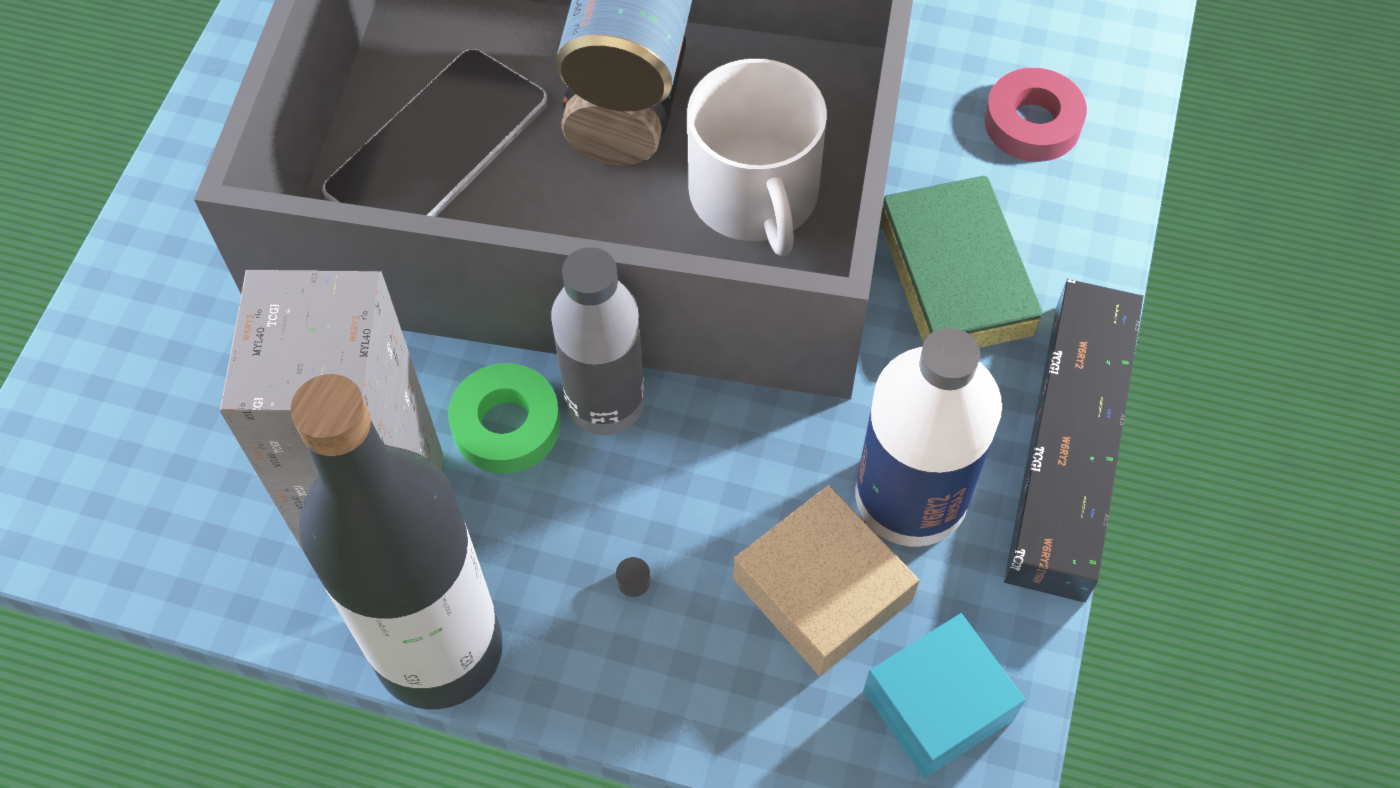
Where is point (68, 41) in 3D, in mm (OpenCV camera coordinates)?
(-949, -530, 2332)

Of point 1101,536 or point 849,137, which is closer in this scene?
point 1101,536

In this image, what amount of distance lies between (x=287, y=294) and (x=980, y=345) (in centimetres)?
44.6

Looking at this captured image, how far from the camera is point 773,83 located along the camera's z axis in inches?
40.34

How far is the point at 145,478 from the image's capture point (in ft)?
3.152

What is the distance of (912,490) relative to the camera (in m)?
0.870

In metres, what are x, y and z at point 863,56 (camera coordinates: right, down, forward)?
(0.117, -0.242, 1.114)

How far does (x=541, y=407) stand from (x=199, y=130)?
1.125 ft

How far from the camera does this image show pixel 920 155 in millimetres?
1076

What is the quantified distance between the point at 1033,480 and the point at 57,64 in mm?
1889

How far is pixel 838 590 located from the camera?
886 millimetres

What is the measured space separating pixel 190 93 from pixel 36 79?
1368mm

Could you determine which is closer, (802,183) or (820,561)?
(820,561)

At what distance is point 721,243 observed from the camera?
103.8 cm

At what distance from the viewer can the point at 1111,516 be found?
1.956 m

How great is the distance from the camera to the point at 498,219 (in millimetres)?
1048

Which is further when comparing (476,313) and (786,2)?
(786,2)

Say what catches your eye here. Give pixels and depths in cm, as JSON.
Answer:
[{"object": "sponge", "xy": [960, 262], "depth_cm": 99.9}]
